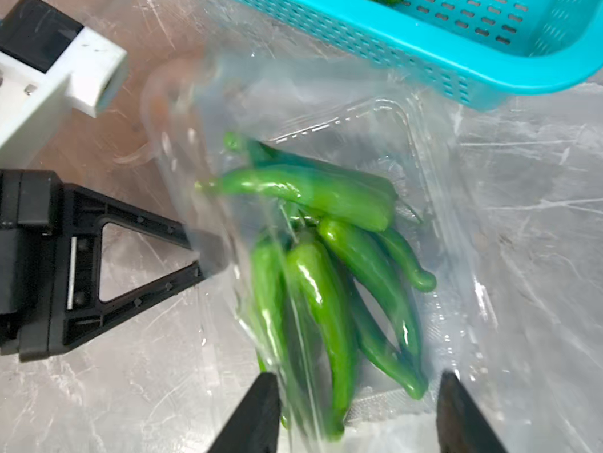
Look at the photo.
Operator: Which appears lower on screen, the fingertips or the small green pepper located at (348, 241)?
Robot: The fingertips are lower in the frame.
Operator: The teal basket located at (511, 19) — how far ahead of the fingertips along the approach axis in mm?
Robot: I'd say 218 mm.
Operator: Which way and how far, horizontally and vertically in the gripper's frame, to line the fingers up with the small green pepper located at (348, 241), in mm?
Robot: Move the gripper 6 mm left and 22 mm down.
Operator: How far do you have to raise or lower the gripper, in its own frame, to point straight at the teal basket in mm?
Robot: Estimate: 60 mm up.
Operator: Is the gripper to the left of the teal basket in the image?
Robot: yes
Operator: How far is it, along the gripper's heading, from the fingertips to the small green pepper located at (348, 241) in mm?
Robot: It's 92 mm.
